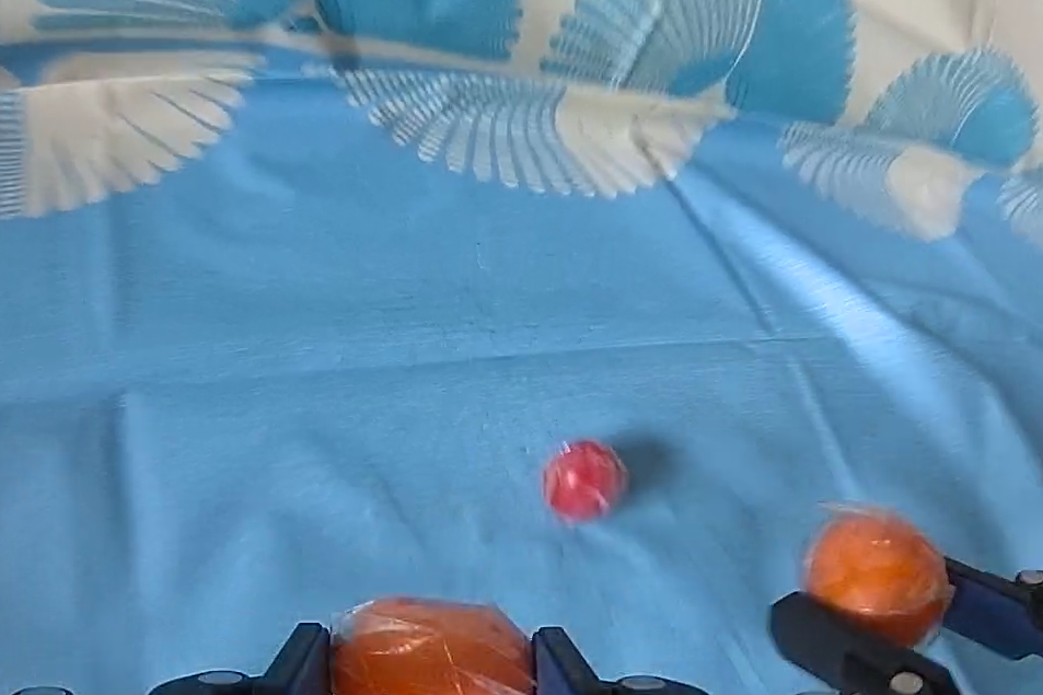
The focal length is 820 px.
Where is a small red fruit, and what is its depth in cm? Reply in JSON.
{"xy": [582, 478], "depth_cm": 28.9}
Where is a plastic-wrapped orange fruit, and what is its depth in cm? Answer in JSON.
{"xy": [432, 692], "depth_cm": 13.1}
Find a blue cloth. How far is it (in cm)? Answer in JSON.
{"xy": [131, 484], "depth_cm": 26.9}
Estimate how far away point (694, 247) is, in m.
0.421
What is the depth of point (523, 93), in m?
0.451
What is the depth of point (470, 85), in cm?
44.0
